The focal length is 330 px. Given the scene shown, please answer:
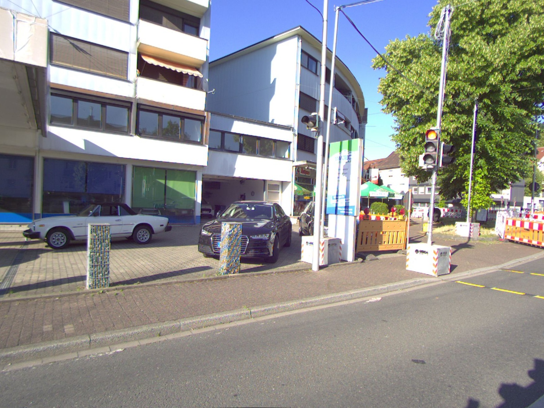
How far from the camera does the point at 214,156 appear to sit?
18.6m

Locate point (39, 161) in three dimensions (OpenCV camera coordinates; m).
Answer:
(-9.97, -1.76, 13.89)

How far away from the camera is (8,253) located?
7.80 m

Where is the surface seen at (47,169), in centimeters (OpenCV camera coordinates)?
(-978, -145, 1414)

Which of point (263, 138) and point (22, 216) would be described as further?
point (263, 138)

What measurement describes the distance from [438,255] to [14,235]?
12973mm

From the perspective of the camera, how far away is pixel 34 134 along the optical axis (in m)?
13.2

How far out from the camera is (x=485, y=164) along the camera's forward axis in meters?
16.8

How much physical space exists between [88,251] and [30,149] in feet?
38.4

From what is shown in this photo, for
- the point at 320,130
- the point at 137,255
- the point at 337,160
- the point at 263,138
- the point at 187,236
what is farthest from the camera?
the point at 263,138

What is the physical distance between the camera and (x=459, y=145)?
1708 centimetres

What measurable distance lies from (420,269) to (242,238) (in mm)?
4223

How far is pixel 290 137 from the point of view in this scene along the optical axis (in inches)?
850

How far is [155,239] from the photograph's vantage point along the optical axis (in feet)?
35.8

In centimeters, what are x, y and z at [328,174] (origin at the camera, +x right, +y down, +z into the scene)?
(154, -77, 930)

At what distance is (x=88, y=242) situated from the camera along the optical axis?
17.0 feet

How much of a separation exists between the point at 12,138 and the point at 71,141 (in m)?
2.06

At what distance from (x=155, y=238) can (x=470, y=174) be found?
1539 cm

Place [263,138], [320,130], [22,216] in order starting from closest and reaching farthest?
[320,130] < [22,216] < [263,138]

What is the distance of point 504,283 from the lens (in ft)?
23.1

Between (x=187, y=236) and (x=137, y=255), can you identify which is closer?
(x=137, y=255)

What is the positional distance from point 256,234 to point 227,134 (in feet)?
55.6
